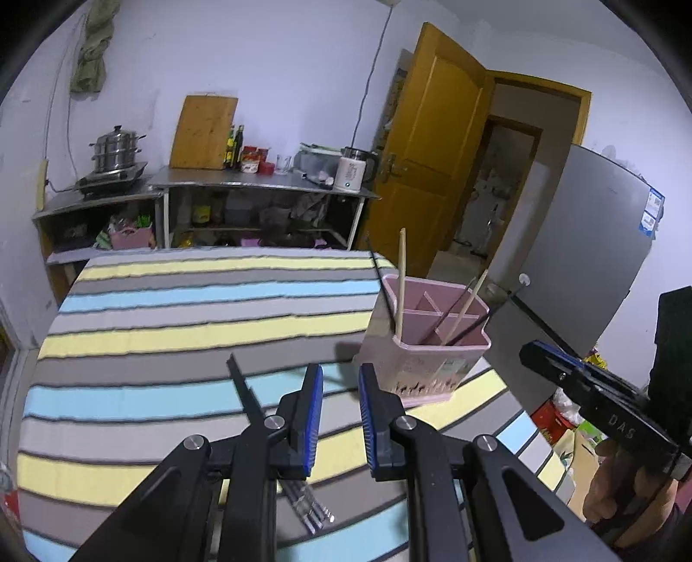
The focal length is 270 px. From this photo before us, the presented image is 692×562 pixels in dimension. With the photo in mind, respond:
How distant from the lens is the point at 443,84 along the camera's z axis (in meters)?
1.15

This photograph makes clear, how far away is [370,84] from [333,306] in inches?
67.04

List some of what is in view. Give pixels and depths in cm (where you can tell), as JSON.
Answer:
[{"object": "yellow door", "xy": [433, 143], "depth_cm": 142.5}, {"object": "grey fridge", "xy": [584, 238]}, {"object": "pink divided utensil holder", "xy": [426, 346]}, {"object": "striped tablecloth", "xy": [173, 303], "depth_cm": 37.4}]

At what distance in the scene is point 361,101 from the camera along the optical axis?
4.564ft

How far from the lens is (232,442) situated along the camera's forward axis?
0.07m

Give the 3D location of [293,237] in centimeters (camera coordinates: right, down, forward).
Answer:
(-27.5, -35.9, 143.0)

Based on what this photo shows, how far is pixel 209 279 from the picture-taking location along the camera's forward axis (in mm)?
451

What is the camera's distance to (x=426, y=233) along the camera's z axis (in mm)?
1919

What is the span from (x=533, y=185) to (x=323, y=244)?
2.42 metres

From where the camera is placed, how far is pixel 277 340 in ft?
1.24

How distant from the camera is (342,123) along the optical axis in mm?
1450

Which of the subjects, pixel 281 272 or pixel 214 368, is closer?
pixel 214 368

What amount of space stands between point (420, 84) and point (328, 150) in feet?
2.33

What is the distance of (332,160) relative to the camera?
135.6cm

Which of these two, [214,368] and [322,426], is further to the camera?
[214,368]

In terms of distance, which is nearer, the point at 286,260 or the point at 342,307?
the point at 342,307

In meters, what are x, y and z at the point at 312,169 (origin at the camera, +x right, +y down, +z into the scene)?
(-0.177, -0.770, 1.401)

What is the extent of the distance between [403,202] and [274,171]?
84.0 cm
